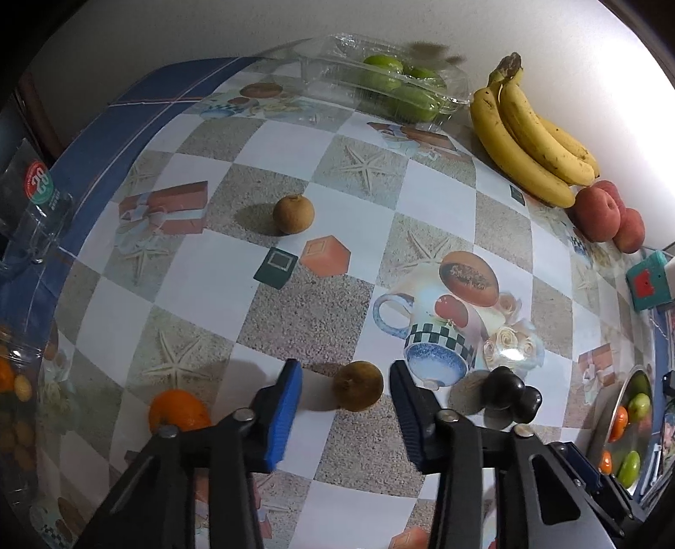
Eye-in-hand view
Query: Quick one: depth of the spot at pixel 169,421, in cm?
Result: Estimated at 9.2 centimeters.
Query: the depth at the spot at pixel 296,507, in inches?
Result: Approximately 4.1 inches.
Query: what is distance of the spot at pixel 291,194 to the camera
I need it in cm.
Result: 18.2 centimeters from the camera.
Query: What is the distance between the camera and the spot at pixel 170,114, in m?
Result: The depth is 0.224 meters.
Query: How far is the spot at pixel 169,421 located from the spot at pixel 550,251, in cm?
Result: It's about 32.6 centimeters.
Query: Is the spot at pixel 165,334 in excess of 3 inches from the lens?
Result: yes
